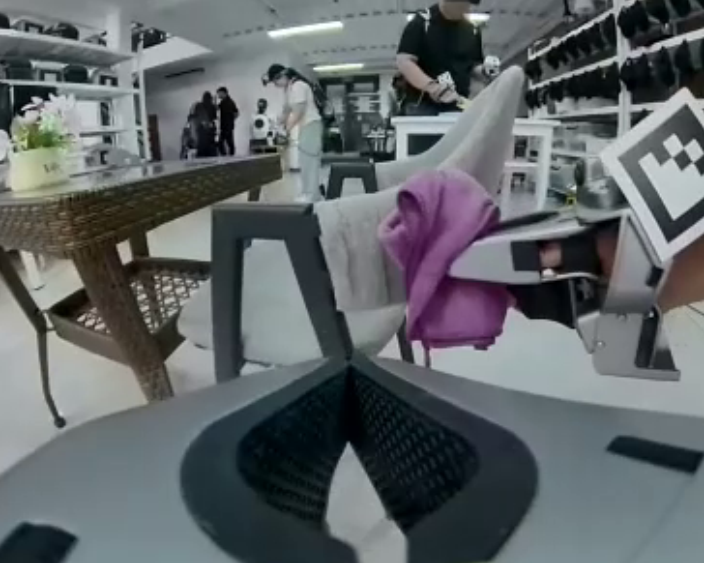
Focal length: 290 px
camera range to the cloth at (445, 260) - 8.1 in
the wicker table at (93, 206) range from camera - 9.9 in
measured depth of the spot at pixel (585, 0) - 61.9 in
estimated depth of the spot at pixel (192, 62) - 161.0 in
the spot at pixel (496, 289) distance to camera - 8.4 in
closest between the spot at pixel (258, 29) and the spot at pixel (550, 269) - the spot at pixel (550, 269)
